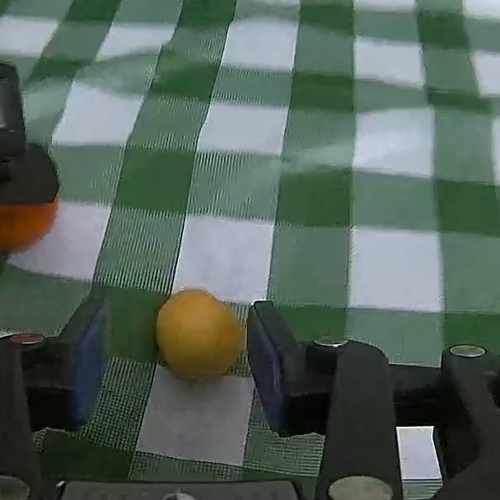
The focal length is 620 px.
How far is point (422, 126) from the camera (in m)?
0.25
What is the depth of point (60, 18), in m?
0.32
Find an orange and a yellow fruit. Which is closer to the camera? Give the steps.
Orange: at (4, 227), depth ≈ 21.5 cm
Yellow fruit: at (201, 338), depth ≈ 18.4 cm
Depths: 18.4 < 21.5
Closer to the camera: yellow fruit
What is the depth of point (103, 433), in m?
0.18
